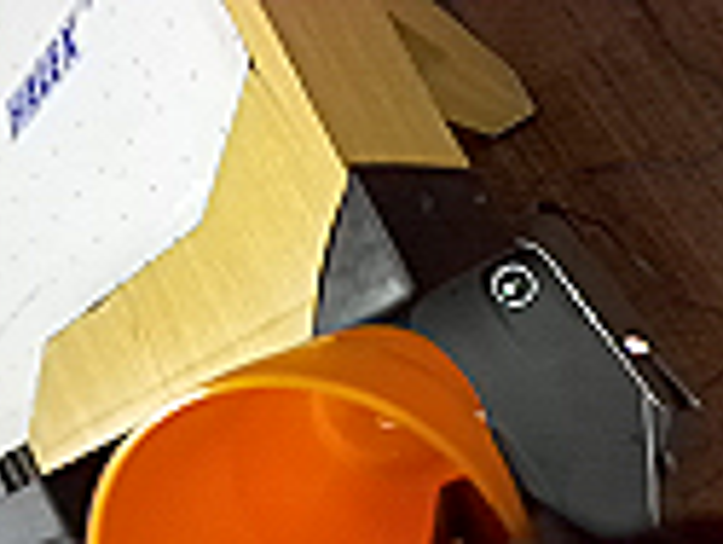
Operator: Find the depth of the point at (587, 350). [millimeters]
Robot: 619 millimeters
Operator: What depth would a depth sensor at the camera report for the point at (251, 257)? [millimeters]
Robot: 207 millimeters
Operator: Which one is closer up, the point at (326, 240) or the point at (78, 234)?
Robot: the point at (326, 240)
